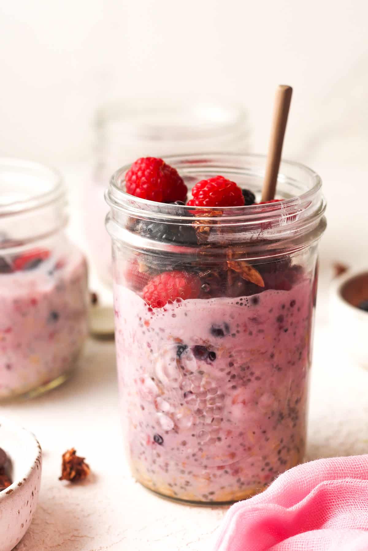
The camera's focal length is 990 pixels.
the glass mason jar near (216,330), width 7cm
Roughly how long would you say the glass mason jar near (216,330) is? Around 13cm long.
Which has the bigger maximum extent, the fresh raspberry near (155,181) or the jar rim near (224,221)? The jar rim is bigger in reality.
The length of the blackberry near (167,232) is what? That's around 2cm.
